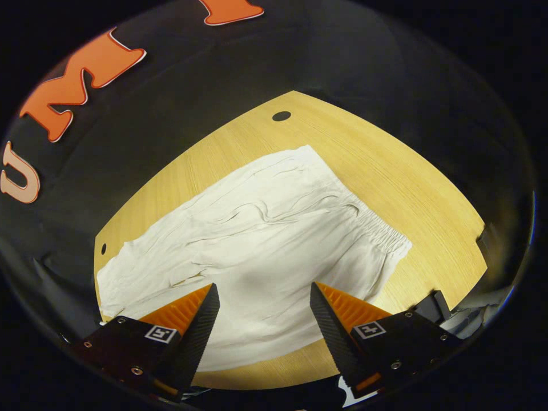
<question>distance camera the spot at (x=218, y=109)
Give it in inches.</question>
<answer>Roughly 18.2 inches</answer>
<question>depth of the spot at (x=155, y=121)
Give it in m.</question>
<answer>Roughly 0.398 meters</answer>
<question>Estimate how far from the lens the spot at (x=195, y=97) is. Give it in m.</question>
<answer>Roughly 0.401 meters</answer>
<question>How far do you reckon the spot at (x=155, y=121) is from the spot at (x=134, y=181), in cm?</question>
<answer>Roughly 27.3 centimeters</answer>
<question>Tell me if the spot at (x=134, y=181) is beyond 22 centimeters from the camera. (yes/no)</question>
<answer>Yes</answer>
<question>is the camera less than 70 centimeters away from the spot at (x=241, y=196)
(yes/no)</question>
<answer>Yes</answer>
